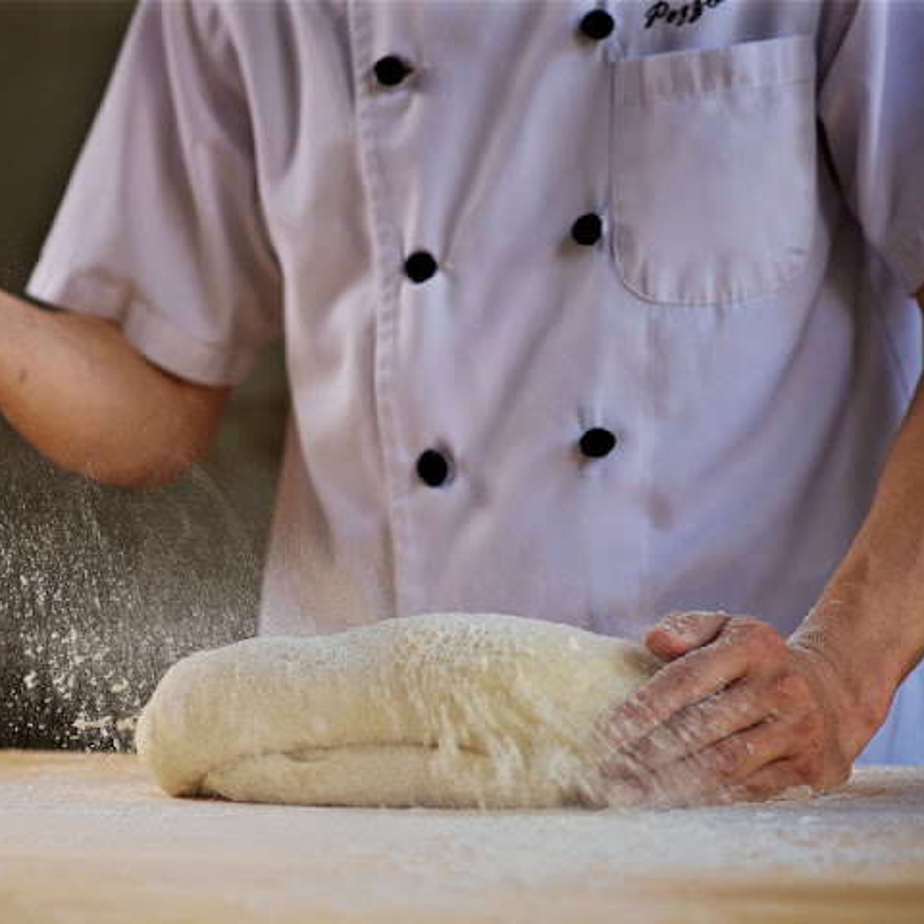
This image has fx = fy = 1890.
1. distance camera the chef jacket chest pocket at (713, 170)
1130 millimeters.
2. What distance is the bread dough at (391, 715) from the camera at?
936 millimeters.
3. What's the camera's distance to the surface at (767, 295)?
1129 millimeters.
4. Tell me the distance from the camera to the surface at (216, 218).
1302 millimeters.
5. what is distance of the surface at (101, 214) to the camera
1319 millimeters.
6. For the log: distance between the chef jacket chest pocket at (713, 170) and the bread dough at (391, 715)?
408 millimeters.
